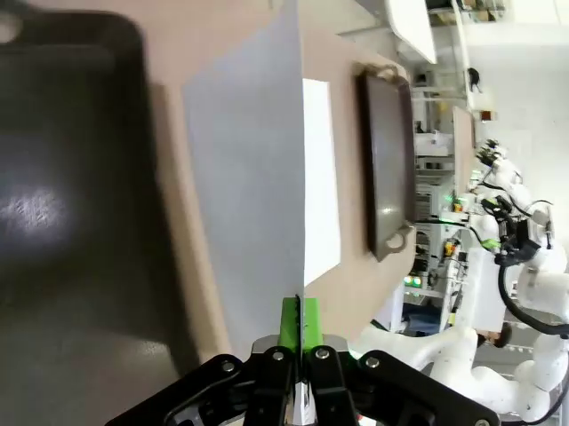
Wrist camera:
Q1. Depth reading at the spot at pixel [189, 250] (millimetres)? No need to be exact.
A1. Approximately 299 millimetres

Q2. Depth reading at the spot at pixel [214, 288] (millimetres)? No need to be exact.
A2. Approximately 327 millimetres

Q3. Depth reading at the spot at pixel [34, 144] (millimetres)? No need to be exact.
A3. Approximately 172 millimetres

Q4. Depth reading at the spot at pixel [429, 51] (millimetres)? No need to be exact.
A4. Approximately 1084 millimetres

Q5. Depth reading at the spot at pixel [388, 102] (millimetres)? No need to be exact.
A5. Approximately 667 millimetres

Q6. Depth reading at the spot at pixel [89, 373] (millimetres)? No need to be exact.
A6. Approximately 215 millimetres

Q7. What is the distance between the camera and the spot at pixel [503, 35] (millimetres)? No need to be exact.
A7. Approximately 2740 millimetres

